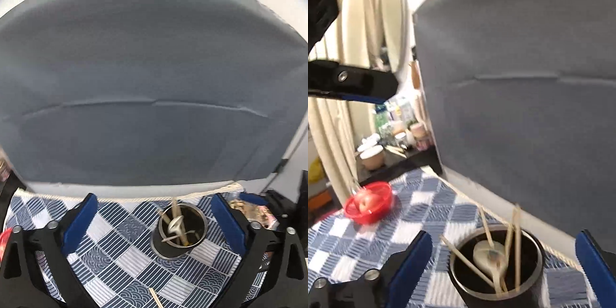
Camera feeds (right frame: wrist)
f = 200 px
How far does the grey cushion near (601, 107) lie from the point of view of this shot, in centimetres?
It's about 21.5 cm away.
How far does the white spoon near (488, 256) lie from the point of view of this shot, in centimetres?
It's about 21.6 cm away.
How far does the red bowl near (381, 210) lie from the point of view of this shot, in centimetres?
It's about 55.1 cm away.
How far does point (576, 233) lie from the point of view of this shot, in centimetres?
It's about 32.8 cm away.
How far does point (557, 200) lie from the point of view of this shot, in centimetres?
It's about 34.6 cm away.
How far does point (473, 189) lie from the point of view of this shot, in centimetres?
It's about 64.0 cm away.
